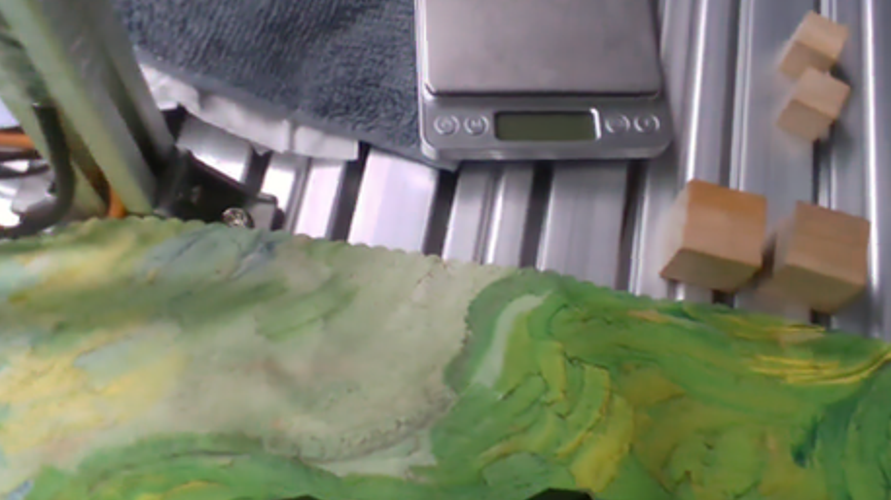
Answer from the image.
Query: Is the wooden block near <821, 92> narrow enough for the robot's fingers, which open to 0.01 metres? (yes/no)
Result: no
Query: To get to the grey towel near <265, 0>, must the digital scale near <541, 84> move right or left in the picture?
Result: left
Query: To reach the wooden block near <821, 92>, which way would the grey towel near <265, 0> need to slide across the image, right or left?
Result: right
